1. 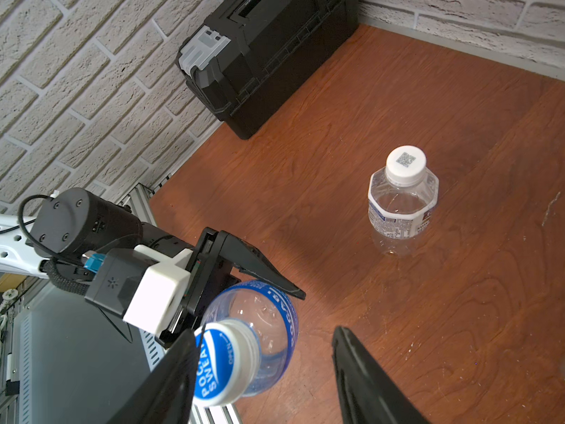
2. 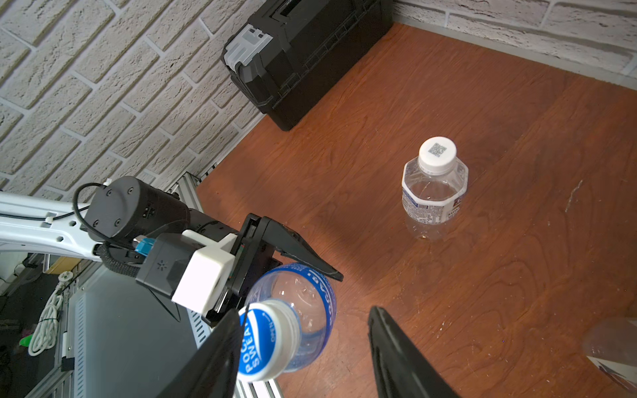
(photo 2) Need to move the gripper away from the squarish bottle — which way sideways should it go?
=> left
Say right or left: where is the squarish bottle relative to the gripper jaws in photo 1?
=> right
